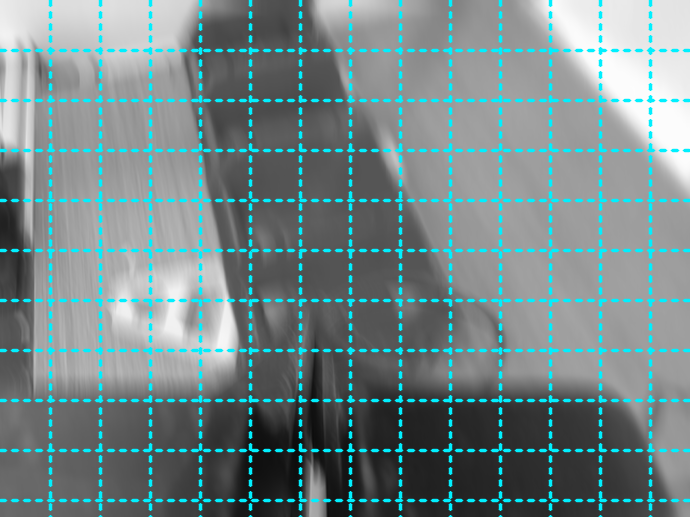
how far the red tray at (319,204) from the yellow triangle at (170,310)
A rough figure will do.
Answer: 19 centimeters
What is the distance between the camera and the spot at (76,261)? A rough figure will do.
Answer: 47 centimeters
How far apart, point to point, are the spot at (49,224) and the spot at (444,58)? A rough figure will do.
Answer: 54 centimeters
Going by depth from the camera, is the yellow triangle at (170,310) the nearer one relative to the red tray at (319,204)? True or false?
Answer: True
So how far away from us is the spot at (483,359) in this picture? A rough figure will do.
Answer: 43 centimeters
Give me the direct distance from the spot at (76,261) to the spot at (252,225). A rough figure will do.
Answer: 19 centimeters
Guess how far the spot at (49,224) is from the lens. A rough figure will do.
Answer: 50 centimeters
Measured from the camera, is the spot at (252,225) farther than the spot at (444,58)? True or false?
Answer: False
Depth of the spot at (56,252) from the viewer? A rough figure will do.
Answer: 48 centimeters
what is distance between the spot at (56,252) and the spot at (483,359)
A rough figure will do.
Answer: 44 centimeters
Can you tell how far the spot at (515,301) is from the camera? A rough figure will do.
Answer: 46 centimeters
